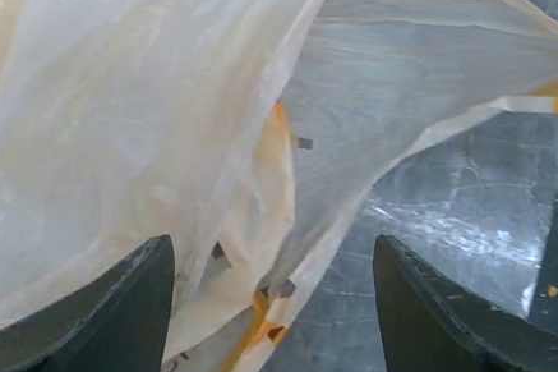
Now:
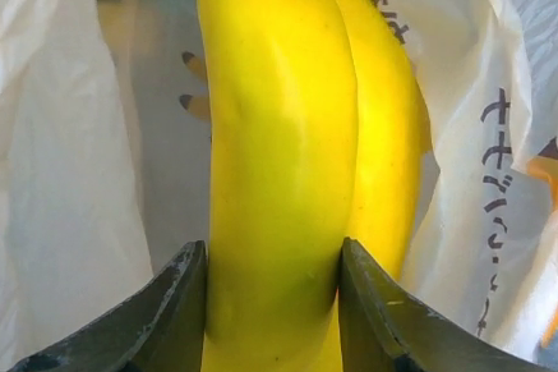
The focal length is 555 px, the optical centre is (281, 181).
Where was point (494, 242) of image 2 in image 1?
moved
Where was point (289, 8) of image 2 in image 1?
out of view
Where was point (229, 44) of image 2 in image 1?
out of view
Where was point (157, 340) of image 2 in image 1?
on the gripper
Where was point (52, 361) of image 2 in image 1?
on the gripper
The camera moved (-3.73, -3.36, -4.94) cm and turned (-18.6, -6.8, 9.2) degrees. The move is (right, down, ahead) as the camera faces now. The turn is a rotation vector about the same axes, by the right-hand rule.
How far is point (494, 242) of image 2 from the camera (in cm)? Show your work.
In image 1: it moved, so can't triangulate
Estimated depth: about 17.8 cm
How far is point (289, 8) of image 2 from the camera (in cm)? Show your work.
In image 1: out of view, so can't triangulate
Estimated depth: about 12.2 cm
